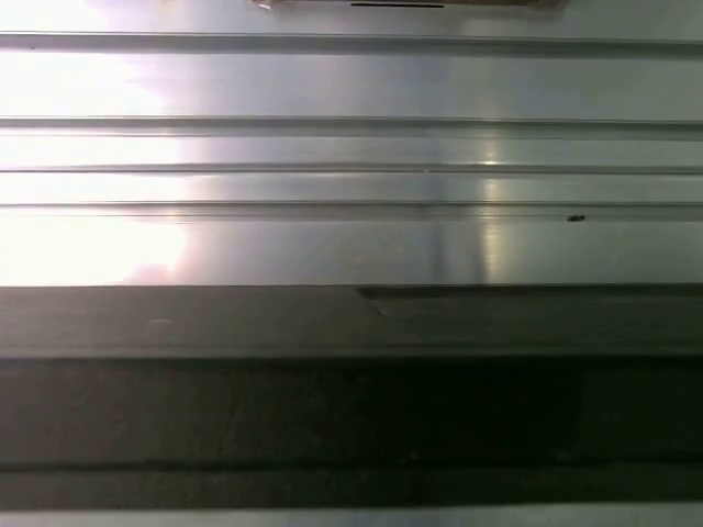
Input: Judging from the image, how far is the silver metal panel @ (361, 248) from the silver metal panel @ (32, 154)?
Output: ~16.4 centimeters.
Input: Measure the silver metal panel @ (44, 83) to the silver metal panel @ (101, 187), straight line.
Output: ~5.3 centimeters.
